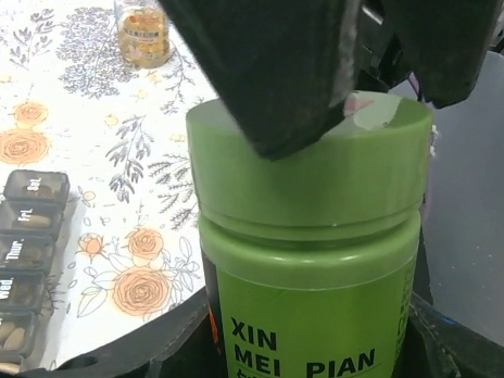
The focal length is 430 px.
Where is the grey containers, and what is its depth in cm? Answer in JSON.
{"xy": [19, 263], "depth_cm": 28.0}
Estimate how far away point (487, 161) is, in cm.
50.7
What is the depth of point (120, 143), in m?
0.383
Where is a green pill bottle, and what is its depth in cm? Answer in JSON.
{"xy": [306, 284], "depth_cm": 7.7}
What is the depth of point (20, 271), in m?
0.278
